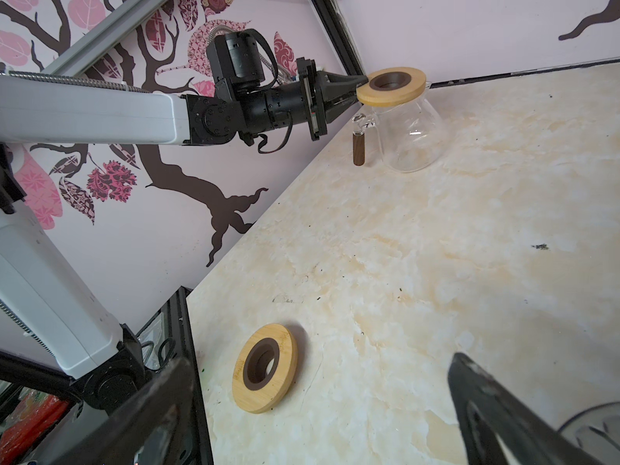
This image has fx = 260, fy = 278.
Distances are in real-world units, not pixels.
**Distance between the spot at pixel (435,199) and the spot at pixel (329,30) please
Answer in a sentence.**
My estimate is 56.3cm.

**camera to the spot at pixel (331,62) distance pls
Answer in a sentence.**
I'd estimate 71.2cm.

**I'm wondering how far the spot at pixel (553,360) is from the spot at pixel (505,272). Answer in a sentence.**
My estimate is 8.1cm.

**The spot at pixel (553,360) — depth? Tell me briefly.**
Around 20.5cm.

